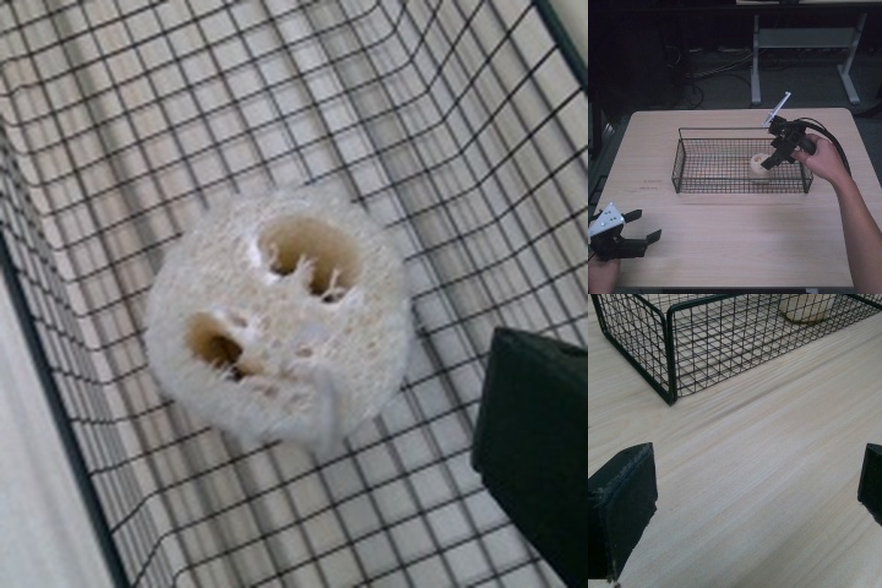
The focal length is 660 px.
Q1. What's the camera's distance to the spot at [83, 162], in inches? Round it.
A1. 9 inches

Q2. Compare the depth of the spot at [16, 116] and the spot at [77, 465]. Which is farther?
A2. The spot at [16, 116]

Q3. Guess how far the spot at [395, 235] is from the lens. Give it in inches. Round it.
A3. 10 inches

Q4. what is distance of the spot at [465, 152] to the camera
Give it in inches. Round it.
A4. 10 inches

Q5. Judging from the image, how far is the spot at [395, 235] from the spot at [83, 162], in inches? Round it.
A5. 5 inches

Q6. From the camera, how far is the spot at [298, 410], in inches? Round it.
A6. 6 inches

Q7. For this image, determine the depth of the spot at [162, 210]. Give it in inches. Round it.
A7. 9 inches

